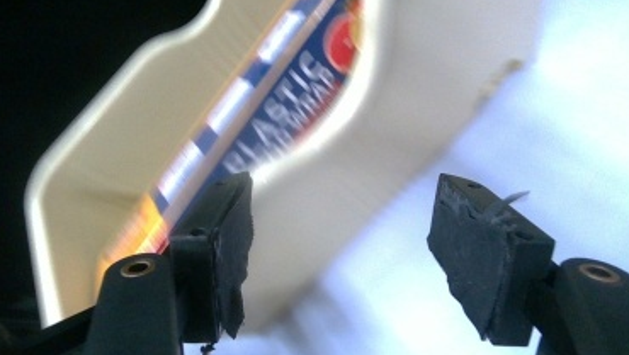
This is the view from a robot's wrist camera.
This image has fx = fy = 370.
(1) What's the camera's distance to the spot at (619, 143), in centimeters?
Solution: ~24.5 centimeters.
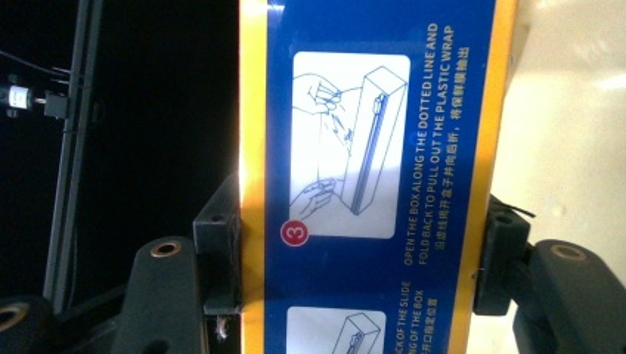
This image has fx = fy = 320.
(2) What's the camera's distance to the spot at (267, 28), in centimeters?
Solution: ~6.7 centimeters.
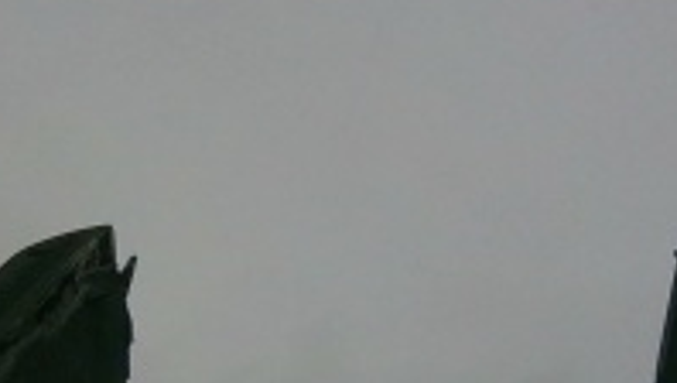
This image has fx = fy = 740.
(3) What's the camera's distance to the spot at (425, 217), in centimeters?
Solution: ~24.1 centimeters.
